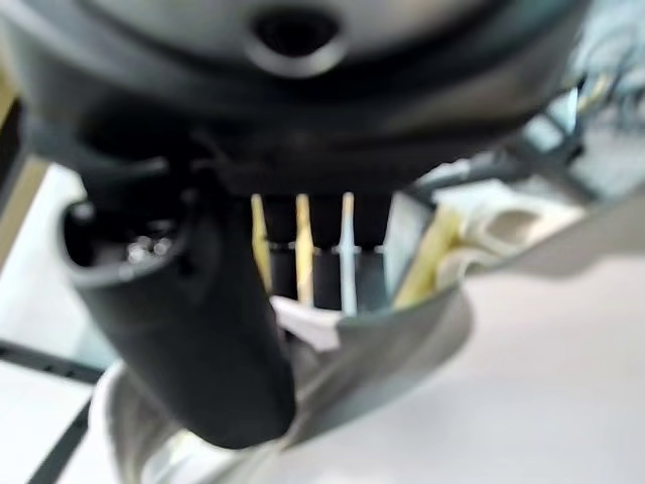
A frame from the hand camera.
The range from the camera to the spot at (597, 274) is 127 millimeters.
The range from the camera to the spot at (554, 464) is 104 millimeters.
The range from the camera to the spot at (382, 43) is 44 millimeters.
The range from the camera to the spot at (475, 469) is 107 millimeters.
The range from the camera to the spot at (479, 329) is 129 millimeters.
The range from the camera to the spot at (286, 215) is 124 millimeters.
